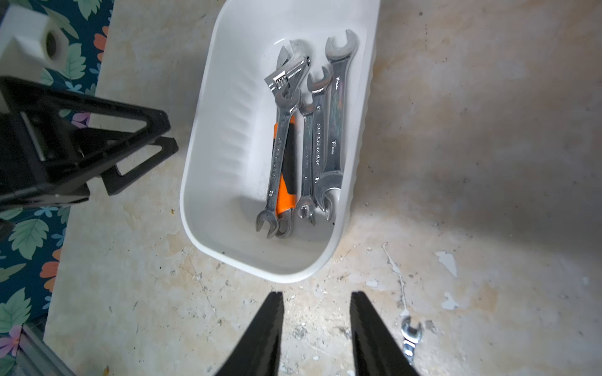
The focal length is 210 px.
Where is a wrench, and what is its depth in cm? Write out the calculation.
Location: (339, 56)
Edges: (323, 210), (341, 47)
Apparent size = √((341 − 323)² + (210 − 47)²) = 164 px
Actual size ≈ 15.5 cm
Depth = focal length × actual size ÷ apparent size = 210 × 15.5 ÷ 164 = 19.8 cm
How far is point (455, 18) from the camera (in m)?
0.182
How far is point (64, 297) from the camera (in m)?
0.392
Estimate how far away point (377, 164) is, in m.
0.195
